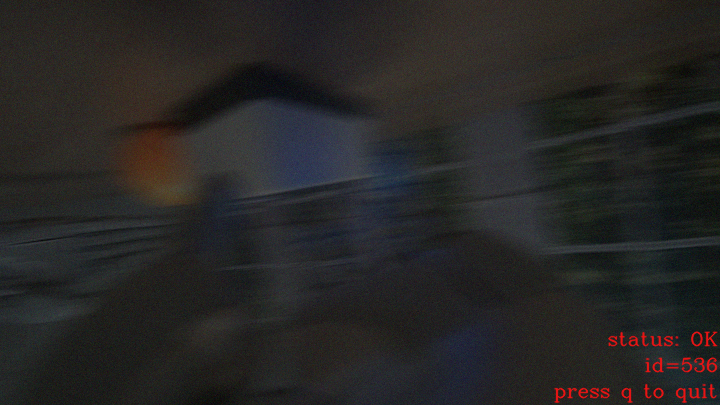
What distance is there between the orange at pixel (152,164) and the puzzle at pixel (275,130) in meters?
Roughly 0.14 metres
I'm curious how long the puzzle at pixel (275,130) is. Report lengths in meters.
Roughly 0.18 metres
